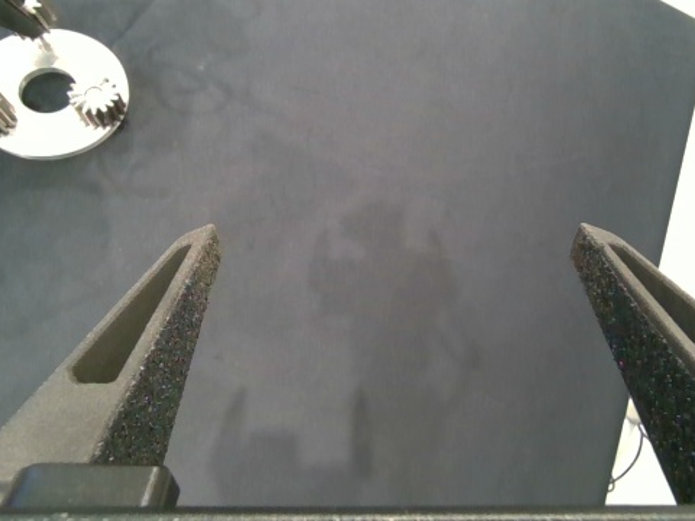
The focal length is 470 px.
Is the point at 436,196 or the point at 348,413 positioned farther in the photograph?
the point at 436,196

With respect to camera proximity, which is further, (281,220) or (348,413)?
(281,220)

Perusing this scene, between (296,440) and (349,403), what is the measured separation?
55mm

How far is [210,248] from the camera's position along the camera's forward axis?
0.401ft

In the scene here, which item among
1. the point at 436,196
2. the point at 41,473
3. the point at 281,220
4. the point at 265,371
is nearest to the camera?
the point at 41,473

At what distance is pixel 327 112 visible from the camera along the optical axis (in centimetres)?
49.3

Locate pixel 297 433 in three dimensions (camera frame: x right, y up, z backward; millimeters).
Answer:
(-42, -146, -397)

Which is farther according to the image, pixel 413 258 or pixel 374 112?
pixel 374 112

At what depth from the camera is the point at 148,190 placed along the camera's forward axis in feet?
1.436

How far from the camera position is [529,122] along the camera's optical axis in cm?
53.1

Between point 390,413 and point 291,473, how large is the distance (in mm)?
97

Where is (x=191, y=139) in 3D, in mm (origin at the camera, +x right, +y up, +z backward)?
(-152, 118, -460)

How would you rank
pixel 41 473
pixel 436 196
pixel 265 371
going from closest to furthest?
1. pixel 41 473
2. pixel 265 371
3. pixel 436 196

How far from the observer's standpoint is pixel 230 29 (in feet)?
1.656

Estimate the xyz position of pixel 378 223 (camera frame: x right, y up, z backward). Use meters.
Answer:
(0.031, 0.036, -0.465)

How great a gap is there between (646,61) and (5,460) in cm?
73.2

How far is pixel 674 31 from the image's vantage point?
0.614m

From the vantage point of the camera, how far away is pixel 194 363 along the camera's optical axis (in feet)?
1.305

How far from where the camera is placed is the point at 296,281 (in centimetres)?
43.5

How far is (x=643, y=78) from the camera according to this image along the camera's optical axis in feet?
1.903

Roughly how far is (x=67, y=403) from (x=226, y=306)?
0.351 m

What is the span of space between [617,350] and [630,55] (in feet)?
2.078

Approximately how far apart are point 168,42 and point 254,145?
14.7cm
